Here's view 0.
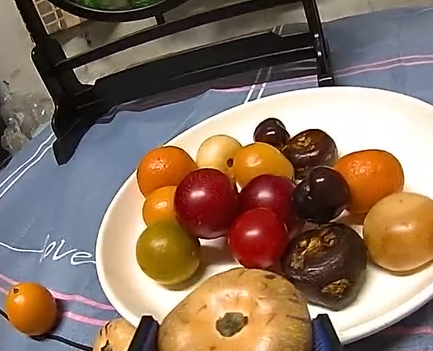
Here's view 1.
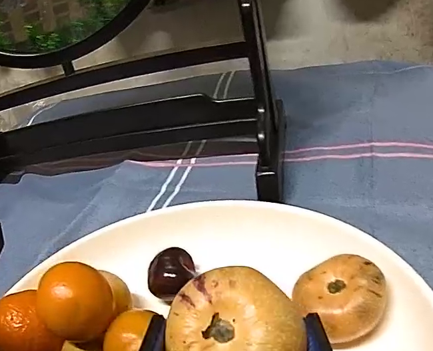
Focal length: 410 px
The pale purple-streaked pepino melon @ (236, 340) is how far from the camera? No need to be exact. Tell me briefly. 98 mm, roughly.
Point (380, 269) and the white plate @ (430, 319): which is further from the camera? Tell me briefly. I'd go with point (380, 269).
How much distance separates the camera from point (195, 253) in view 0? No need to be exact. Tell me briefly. Looks like 237 mm.
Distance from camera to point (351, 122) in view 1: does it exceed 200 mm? Yes.
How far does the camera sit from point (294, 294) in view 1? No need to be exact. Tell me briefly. Estimated at 188 mm.
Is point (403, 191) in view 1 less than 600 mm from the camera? Yes.
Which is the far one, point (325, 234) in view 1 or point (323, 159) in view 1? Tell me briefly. point (323, 159) in view 1
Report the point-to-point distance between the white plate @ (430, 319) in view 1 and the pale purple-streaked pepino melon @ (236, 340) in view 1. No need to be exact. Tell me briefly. 103 mm
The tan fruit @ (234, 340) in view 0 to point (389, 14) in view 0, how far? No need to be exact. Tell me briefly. Estimated: 568 mm.
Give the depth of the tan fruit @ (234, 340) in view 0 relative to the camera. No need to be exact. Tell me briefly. Roughly 109 mm.
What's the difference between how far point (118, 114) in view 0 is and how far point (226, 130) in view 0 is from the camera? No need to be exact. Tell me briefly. Around 187 mm deeper.
